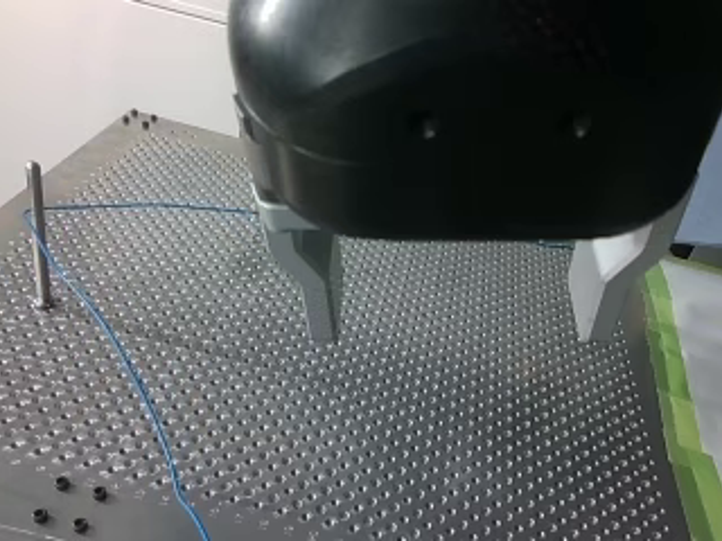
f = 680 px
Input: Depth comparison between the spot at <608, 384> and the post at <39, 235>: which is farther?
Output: The spot at <608, 384>
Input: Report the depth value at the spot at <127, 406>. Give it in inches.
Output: Roughly 24.4 in
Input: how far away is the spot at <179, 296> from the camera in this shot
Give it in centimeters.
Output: Roughly 75.8 cm
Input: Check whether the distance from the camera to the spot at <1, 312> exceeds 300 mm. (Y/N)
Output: Y
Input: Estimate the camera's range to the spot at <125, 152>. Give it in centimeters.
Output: Roughly 99.7 cm
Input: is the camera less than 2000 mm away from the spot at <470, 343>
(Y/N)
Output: Y
